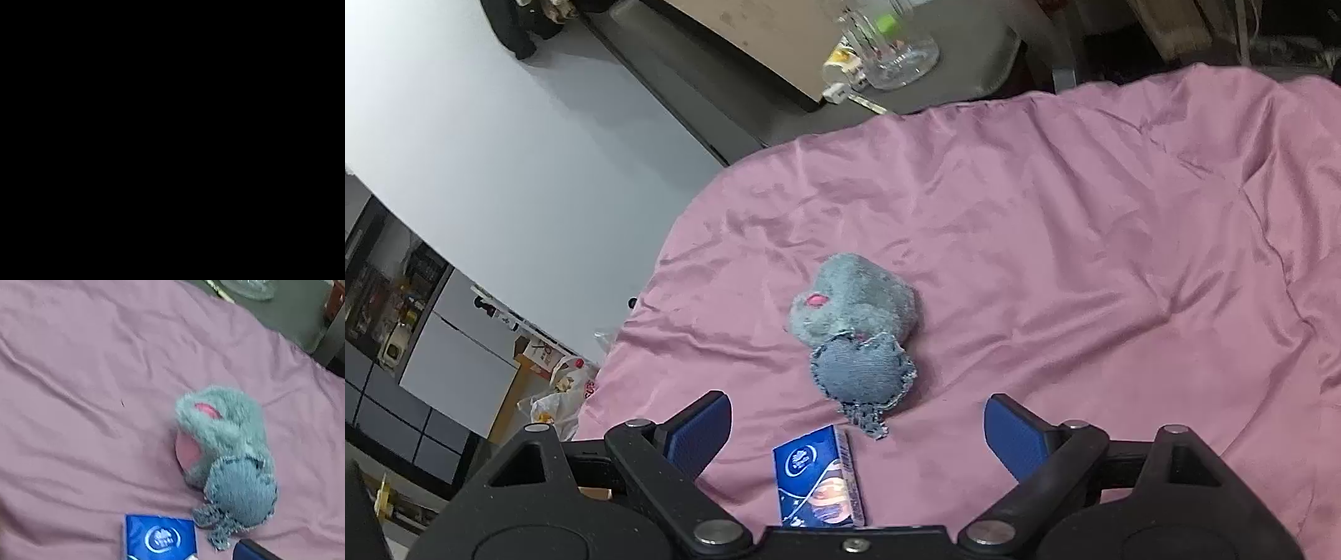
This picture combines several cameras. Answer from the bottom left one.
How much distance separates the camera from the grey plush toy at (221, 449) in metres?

0.282

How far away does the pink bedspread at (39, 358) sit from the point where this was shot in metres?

0.373

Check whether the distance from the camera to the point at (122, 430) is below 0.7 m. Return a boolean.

True

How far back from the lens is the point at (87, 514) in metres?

0.265

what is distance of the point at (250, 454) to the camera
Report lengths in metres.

0.276

